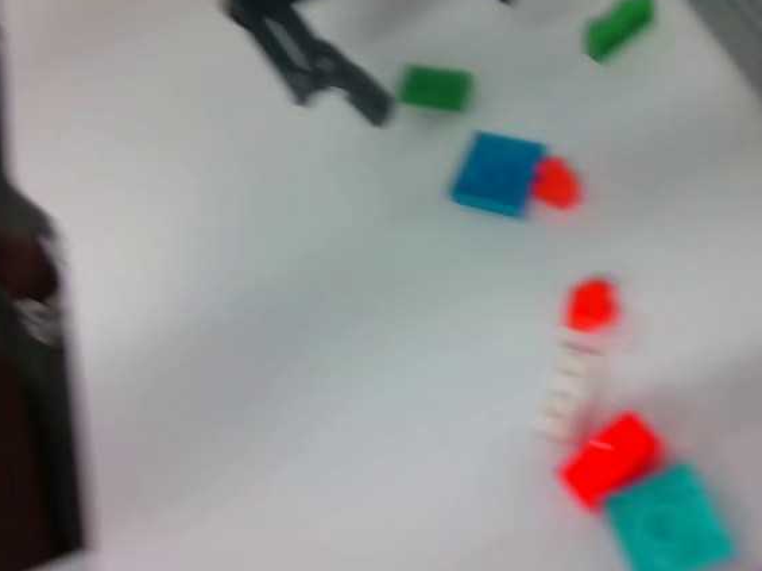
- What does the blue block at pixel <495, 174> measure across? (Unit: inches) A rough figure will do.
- 1 inch
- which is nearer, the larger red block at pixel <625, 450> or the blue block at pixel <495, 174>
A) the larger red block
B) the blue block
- A)
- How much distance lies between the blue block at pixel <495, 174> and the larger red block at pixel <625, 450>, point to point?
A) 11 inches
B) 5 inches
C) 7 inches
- B)
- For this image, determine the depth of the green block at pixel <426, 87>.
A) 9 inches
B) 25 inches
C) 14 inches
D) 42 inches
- C)
